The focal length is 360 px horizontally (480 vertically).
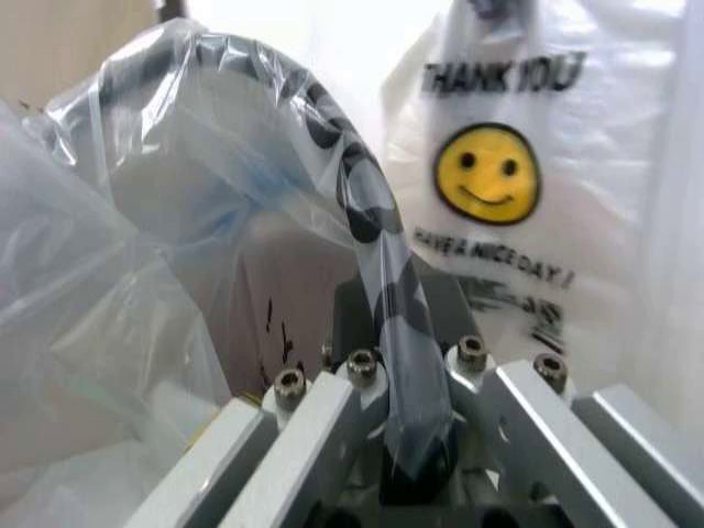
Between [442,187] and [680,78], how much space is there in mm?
220

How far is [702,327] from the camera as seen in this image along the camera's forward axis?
0.991 ft

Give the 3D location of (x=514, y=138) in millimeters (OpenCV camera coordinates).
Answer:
(171, -99, 367)

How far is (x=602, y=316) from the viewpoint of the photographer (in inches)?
13.44

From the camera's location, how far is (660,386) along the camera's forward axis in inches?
13.11

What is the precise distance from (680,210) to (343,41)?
422 millimetres

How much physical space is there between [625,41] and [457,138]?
0.542 feet

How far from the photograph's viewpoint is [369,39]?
0.489 metres

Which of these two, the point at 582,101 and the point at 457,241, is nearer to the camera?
the point at 582,101

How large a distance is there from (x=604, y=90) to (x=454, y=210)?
0.173 metres

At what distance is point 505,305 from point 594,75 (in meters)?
0.200

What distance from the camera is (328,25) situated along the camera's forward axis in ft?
1.767

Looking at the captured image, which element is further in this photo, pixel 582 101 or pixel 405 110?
pixel 405 110

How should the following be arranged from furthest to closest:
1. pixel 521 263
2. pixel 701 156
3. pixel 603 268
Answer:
pixel 521 263
pixel 603 268
pixel 701 156

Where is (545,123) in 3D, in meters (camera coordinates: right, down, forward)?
(0.188, -0.102, 0.340)

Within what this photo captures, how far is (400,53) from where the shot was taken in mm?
454

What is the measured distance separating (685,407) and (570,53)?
0.263 m

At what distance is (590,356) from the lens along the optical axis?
0.359 meters

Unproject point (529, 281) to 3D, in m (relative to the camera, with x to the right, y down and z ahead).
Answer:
(0.199, 0.012, 0.390)

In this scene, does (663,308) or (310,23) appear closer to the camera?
(663,308)

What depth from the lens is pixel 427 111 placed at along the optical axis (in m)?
0.431

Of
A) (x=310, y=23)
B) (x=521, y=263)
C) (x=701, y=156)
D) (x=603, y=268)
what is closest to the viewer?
(x=701, y=156)

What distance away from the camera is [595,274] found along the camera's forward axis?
0.337 metres
